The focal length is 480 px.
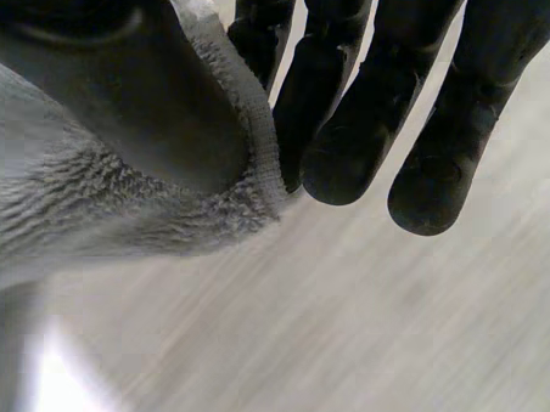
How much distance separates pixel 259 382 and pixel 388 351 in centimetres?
16.9

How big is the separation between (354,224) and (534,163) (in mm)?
226

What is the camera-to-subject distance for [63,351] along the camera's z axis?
0.619 meters

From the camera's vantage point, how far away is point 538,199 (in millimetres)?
565

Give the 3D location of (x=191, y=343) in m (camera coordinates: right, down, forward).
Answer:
(-0.114, 0.188, 0.644)

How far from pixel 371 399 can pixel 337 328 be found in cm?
9.3

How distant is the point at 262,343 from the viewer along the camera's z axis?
0.618m

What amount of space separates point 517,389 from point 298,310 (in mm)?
268

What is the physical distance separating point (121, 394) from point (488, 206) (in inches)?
21.02

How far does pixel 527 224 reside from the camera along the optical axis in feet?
1.844

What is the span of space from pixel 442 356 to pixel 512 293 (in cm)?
11.0

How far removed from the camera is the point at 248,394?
23.92 inches

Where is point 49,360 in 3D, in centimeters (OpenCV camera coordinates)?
(-28.1, 19.2, 58.2)

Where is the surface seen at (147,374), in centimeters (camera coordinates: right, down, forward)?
(-17.6, 23.5, 65.1)

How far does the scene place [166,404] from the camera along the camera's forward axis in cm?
63.4

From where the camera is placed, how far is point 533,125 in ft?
1.923

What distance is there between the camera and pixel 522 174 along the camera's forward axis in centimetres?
57.7

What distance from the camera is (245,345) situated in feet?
2.045
